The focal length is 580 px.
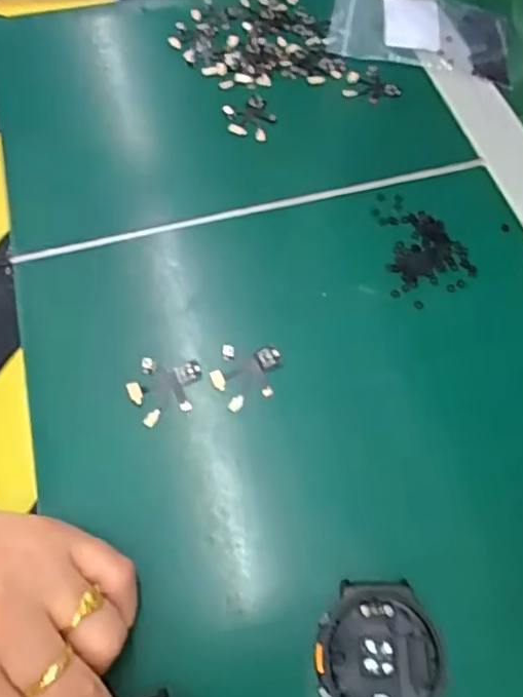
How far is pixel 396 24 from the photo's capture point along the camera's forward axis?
0.42m

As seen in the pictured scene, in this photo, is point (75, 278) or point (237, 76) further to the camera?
point (237, 76)

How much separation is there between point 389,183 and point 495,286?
0.09m

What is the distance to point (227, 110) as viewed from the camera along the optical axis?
366mm

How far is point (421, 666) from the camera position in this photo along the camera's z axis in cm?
23.2

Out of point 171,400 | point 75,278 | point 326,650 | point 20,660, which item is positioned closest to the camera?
point 20,660

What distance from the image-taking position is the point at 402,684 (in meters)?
0.23

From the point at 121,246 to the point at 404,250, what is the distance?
0.16 metres

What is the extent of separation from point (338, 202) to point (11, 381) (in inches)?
7.96

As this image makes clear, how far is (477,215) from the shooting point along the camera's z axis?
1.099 feet

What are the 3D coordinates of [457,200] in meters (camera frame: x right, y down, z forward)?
(0.118, -0.089, 0.341)

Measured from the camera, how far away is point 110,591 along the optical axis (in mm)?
220

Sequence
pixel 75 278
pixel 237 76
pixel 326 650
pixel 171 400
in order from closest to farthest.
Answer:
pixel 326 650
pixel 171 400
pixel 75 278
pixel 237 76

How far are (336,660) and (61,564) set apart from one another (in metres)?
0.11

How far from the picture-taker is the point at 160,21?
0.43m

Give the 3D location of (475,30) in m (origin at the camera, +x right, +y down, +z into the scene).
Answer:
(0.160, -0.238, 0.418)

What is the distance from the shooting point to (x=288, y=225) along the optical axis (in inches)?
12.95

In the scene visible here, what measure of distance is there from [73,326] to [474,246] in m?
0.22

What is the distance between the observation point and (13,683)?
0.626ft

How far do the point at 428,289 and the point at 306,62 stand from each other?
0.653 ft

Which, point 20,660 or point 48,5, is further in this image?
point 48,5

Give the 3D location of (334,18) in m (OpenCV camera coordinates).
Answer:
(0.054, -0.244, 0.417)

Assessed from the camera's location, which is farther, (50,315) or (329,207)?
(329,207)
